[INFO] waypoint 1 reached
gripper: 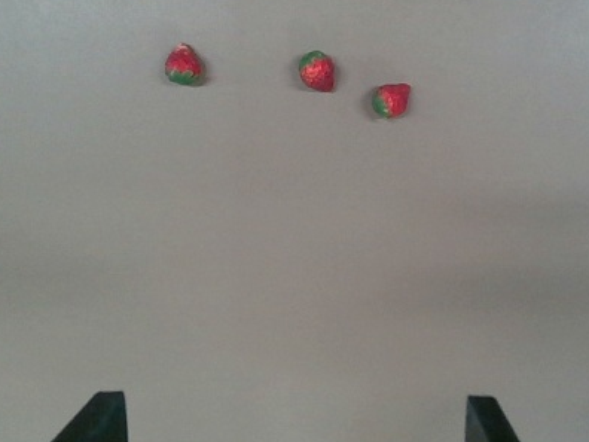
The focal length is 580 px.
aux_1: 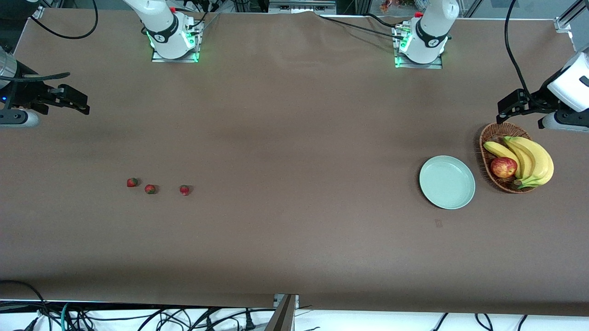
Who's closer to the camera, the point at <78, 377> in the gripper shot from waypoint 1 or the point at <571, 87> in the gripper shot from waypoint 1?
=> the point at <571, 87> in the gripper shot from waypoint 1
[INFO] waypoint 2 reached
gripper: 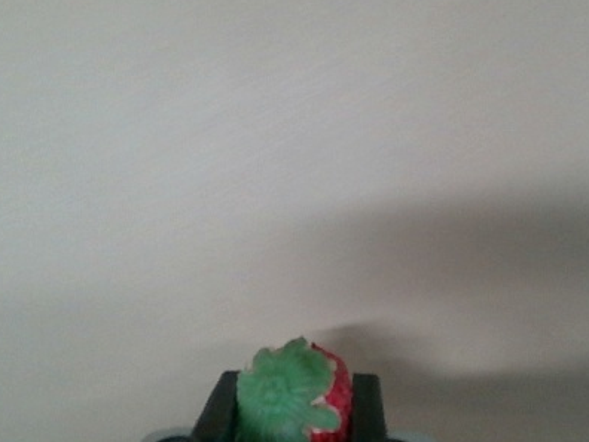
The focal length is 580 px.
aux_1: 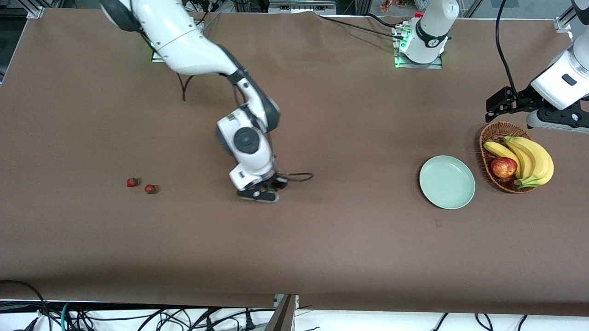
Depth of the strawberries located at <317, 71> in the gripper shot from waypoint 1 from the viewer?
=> 515 mm
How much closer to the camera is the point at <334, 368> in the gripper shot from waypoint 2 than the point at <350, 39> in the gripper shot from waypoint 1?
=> 386 mm
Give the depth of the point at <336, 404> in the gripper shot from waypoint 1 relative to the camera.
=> 638 mm
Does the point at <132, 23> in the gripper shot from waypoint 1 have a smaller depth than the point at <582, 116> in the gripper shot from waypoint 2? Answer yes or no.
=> no
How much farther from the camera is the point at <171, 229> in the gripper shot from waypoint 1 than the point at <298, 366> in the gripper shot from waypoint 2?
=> 448 mm
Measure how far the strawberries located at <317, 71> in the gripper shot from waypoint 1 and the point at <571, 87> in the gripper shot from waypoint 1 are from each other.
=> 247 mm
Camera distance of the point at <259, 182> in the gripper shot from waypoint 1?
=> 577 mm
